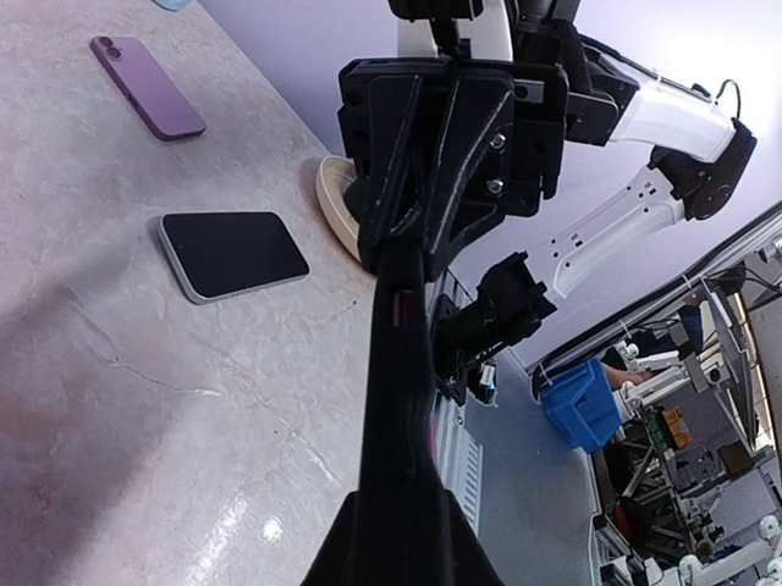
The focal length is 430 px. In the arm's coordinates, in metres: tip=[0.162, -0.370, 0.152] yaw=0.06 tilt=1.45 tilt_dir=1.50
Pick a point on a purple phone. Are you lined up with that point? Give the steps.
Purple phone: pixel (131, 66)
Going straight down, the gripper lands at: (163, 574)
Error right in the image ≈ -0.228 m
Error up in the image ≈ 0.339 m
Image right, in the arm's axes = (cos(yaw), sin(yaw)) = (cos(0.06), sin(0.06)) = (0.998, 0.060)
Image up, in the arm's axes = (-sin(yaw), cos(yaw)) = (-0.060, 0.998)
Move = error right · image right + error up · image up = -0.228 · (0.998, 0.060) + 0.339 · (-0.060, 0.998) = (-0.248, 0.325) m
New position = tip + move = (0.162, -0.370) + (-0.248, 0.325) = (-0.086, -0.045) m
Length of the move = √((-0.248)² + 0.325²) = 0.409 m
Lined up (within 0.02 m)? 0.409 ≥ 0.02, so no
